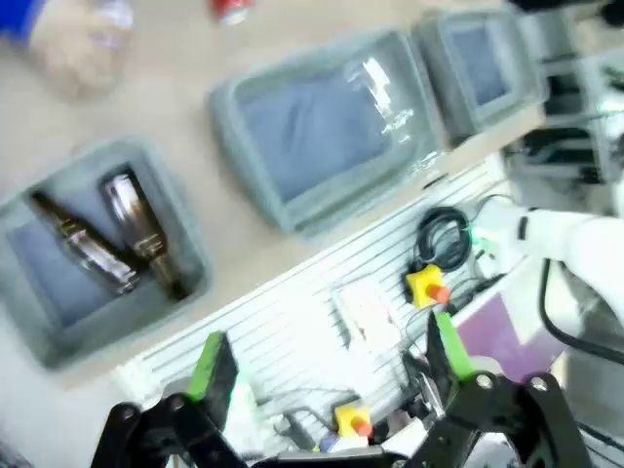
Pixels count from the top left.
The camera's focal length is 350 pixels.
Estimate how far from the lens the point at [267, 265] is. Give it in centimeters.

The depth is 52.9 cm.

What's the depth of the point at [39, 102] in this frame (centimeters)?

35.4 cm or so.

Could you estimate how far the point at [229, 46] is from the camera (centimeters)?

44.8 cm, roughly.

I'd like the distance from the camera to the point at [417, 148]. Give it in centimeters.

The camera is 55.4 cm from the point at [417, 148].

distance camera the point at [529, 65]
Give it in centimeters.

Approximately 61.0 cm.

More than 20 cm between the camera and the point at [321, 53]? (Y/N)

Y

